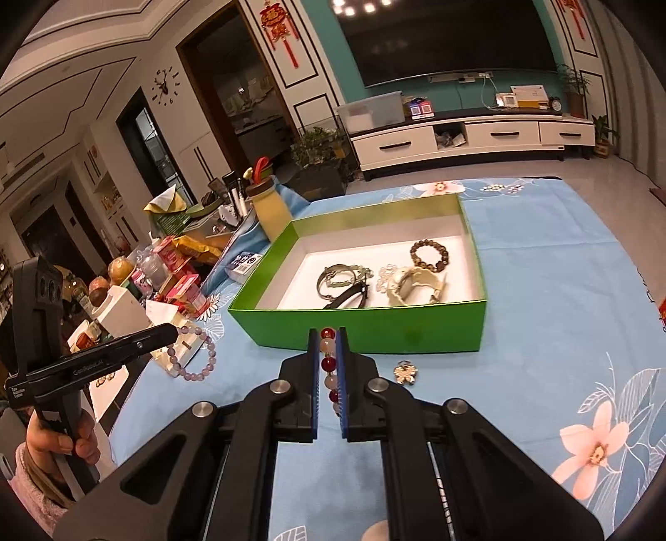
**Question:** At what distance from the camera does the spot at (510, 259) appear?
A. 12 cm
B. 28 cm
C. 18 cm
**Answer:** B. 28 cm

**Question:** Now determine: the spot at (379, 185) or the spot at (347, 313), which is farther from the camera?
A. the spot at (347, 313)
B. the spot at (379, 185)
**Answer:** B. the spot at (379, 185)

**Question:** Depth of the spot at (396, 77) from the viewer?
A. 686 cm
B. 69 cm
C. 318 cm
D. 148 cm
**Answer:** D. 148 cm

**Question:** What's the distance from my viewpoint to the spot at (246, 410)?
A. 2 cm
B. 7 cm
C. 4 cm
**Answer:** B. 7 cm

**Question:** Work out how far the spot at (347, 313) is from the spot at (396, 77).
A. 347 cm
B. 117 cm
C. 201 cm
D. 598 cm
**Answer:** C. 201 cm

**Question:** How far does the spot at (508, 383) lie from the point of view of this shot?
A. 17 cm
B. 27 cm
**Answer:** A. 17 cm

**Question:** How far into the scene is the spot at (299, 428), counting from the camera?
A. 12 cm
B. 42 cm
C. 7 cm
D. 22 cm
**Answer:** C. 7 cm

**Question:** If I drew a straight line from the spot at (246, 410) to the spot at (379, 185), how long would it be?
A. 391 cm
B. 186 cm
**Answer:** B. 186 cm

